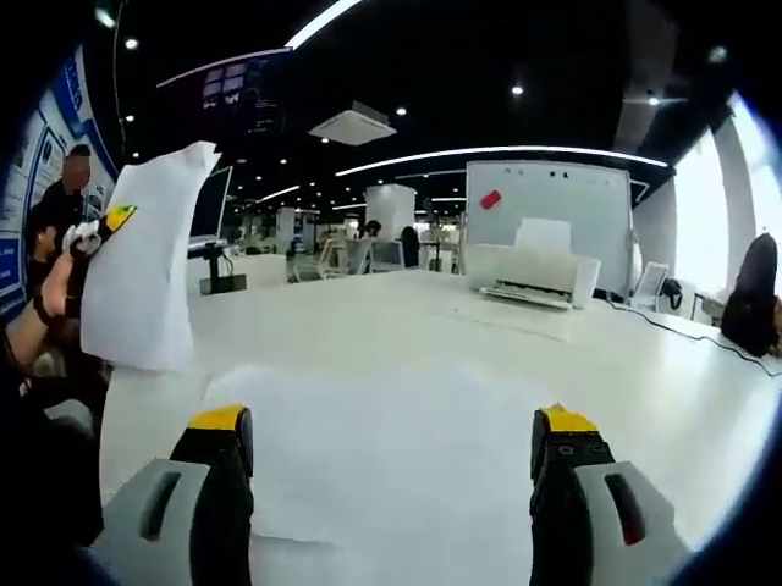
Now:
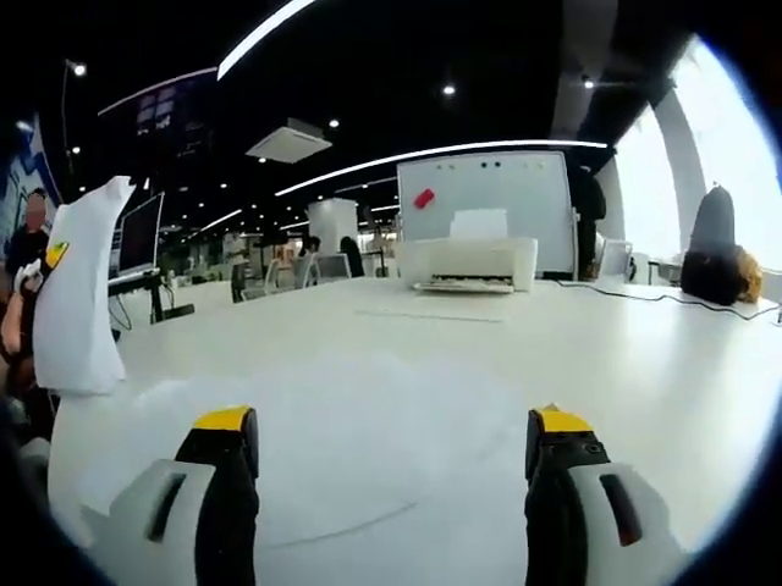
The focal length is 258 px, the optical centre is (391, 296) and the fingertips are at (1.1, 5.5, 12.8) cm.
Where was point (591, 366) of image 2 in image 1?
[634, 396]
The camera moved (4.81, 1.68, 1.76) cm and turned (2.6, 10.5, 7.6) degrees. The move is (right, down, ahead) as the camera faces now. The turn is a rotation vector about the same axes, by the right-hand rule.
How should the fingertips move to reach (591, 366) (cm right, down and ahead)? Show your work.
Same point in image 1: (634, 396)
Lens distortion: too large to triangulate
Depth ≈ 19.9 cm
Right of the camera ≈ 20.7 cm
Down from the camera ≈ 7.3 cm
From the fingertips = (right, down, depth) - fingertips = (20.7, 7.3, 19.9) - (1.1, 5.5, 12.8) = (19.6, 1.8, 7.1) cm
Is that point where the fingertips would close? no
